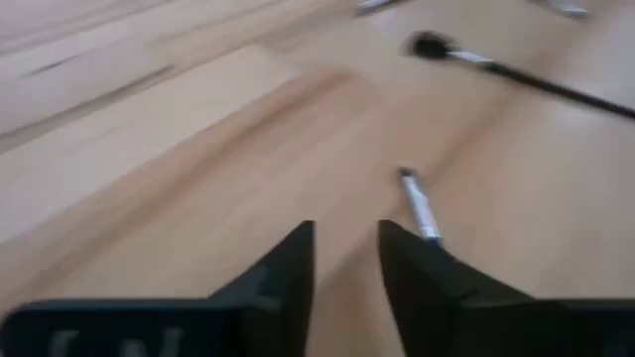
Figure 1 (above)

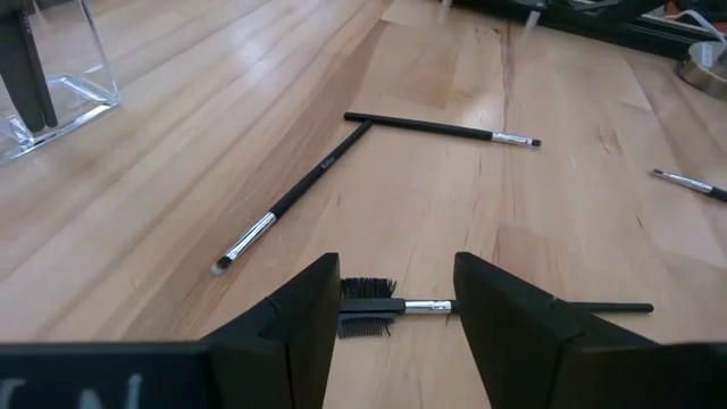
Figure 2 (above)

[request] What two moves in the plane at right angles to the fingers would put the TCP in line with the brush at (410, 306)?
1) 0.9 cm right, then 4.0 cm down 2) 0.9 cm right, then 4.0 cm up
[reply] 1) 0.9 cm right, then 4.0 cm down
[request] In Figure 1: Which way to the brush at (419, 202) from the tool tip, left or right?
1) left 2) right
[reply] 2) right
